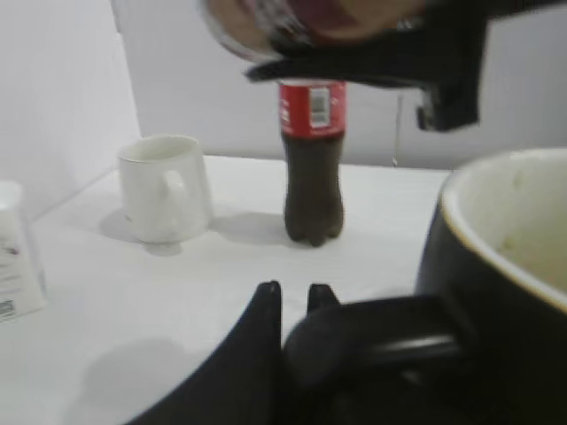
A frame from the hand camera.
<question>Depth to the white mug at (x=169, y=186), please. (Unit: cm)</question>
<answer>40.7</answer>
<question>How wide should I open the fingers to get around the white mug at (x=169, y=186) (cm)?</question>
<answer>8.4</answer>
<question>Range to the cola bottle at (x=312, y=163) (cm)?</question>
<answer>40.1</answer>
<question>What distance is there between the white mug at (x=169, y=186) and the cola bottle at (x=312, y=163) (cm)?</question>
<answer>13.5</answer>
